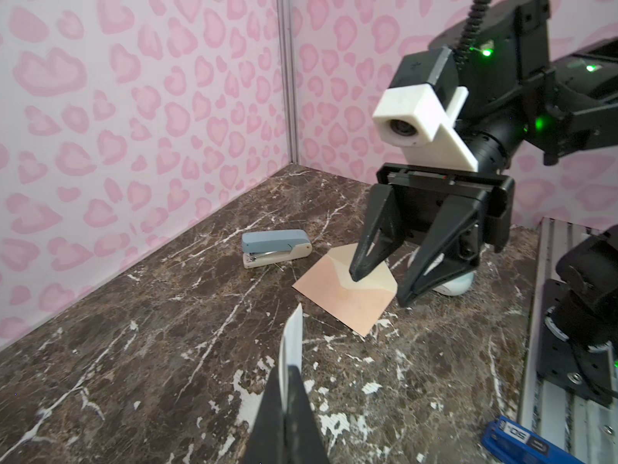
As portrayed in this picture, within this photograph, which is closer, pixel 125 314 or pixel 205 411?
pixel 205 411

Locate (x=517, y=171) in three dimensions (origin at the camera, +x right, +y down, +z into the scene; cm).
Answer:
(47.9, -13.1, 65.7)

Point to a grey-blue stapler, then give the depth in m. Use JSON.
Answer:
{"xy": [274, 247], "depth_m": 0.542}

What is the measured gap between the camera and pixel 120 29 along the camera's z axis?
1.513 ft

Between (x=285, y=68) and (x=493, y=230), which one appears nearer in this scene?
(x=493, y=230)

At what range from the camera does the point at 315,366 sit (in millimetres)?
399

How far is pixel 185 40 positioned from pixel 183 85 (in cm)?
8.8

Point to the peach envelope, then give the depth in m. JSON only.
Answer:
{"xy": [338, 305], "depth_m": 0.482}

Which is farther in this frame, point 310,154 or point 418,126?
point 310,154

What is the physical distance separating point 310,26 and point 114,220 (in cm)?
71.5

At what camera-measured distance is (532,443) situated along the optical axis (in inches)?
11.91

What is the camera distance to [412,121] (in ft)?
0.523

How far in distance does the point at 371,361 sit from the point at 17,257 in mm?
645

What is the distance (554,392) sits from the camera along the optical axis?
0.379m

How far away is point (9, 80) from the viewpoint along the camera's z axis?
36.2 centimetres

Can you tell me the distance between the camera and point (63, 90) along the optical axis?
0.418 metres

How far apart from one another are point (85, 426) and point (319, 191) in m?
0.683

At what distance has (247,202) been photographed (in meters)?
0.761

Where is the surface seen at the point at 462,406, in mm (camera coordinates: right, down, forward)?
(198, 214, 363)
